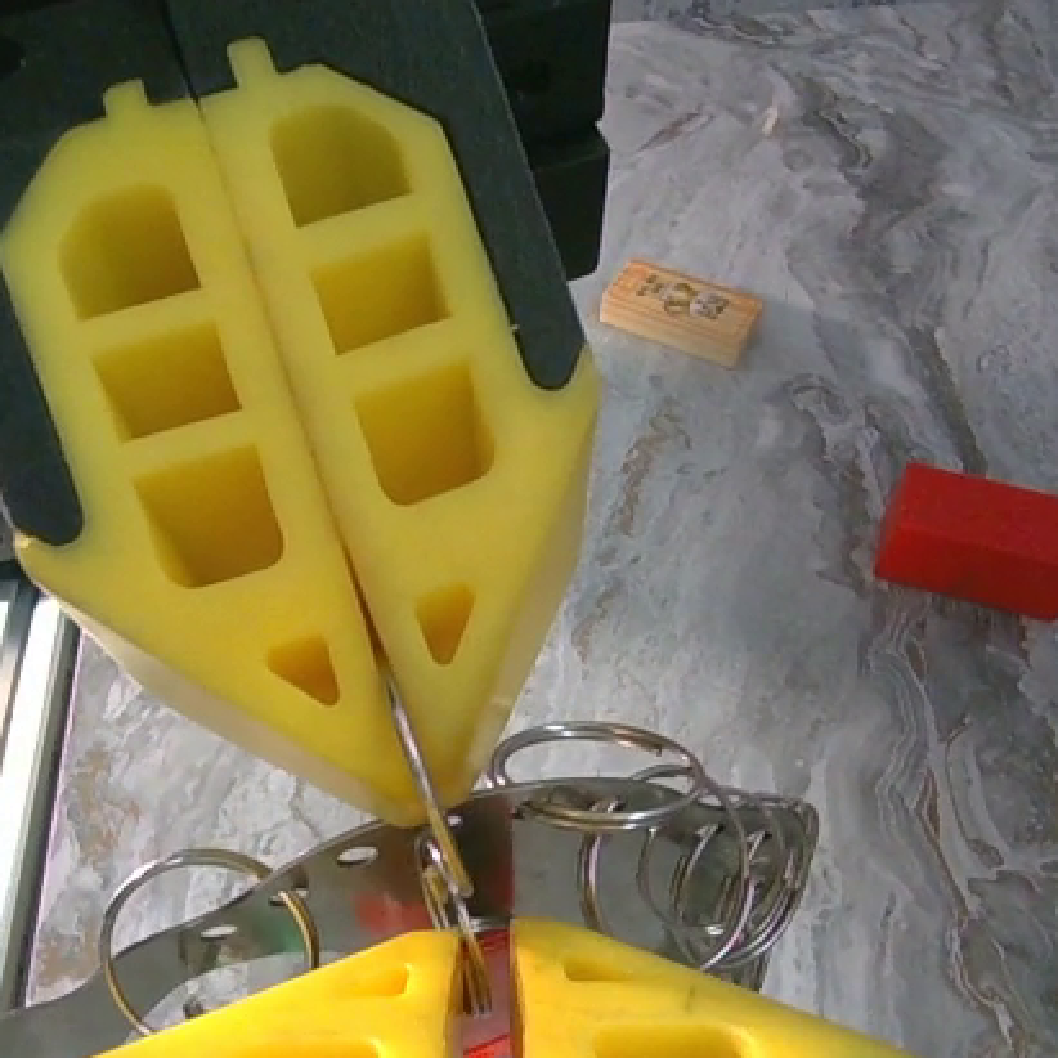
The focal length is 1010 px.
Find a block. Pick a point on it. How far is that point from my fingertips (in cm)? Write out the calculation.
Where the fingertips would meet: at (488, 973), depth ≈ 9.3 cm
Block: at (974, 539), depth ≈ 31.6 cm
Forward = object depth - fingertip depth = 31.6 - 9.3 = 22.3 cm
Right of the fingertips ≈ 15.6 cm
Down from the fingertips ≈ -5.2 cm
Straight-line distance = sqrt(forward^2 + right^2 + down^2) = sqrt(22.3^2 + 15.6^2 + (-5.2)^2) = 27.7 cm
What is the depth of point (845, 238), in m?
0.45
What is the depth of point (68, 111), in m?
0.09
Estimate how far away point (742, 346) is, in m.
0.41
